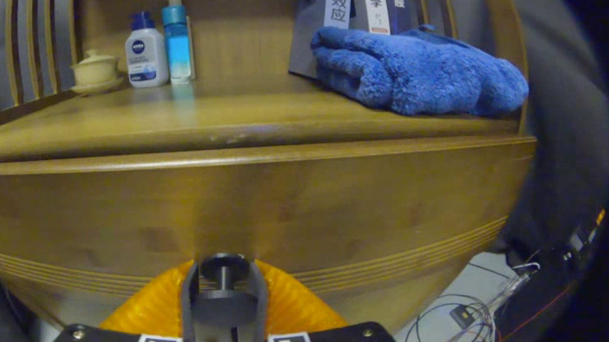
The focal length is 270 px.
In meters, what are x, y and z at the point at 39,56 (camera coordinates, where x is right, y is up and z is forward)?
(-0.354, 0.193, 0.205)

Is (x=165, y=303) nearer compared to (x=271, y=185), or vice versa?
(x=165, y=303)

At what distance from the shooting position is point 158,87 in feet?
1.05

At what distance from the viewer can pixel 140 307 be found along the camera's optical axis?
0.08 metres

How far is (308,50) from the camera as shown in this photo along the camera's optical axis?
36.9 cm

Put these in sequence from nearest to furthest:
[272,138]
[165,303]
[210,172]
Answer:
[165,303], [210,172], [272,138]

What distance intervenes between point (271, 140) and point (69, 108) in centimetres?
25.7

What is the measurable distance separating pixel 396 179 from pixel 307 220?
0.182ft

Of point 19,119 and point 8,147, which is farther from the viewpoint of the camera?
point 19,119

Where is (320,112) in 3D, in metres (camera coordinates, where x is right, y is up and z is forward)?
(0.011, 0.041, 0.167)

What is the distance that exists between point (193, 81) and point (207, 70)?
75 millimetres

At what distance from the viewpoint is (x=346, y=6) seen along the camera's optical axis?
293 millimetres

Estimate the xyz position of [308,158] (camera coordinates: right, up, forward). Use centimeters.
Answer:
(0.2, 0.6, 12.4)

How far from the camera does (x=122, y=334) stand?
0.05m

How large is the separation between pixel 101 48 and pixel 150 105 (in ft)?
1.12

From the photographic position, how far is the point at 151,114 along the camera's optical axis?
0.16m

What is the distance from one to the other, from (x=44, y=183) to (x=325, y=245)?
160 millimetres

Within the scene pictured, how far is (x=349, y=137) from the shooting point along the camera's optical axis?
0.15 metres

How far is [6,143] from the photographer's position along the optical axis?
97 millimetres

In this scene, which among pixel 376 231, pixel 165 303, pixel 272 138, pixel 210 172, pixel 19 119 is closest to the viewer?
pixel 165 303

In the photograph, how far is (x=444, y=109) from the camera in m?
0.17

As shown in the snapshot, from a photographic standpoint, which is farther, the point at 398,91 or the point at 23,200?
the point at 398,91

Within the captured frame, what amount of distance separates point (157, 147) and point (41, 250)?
0.12m
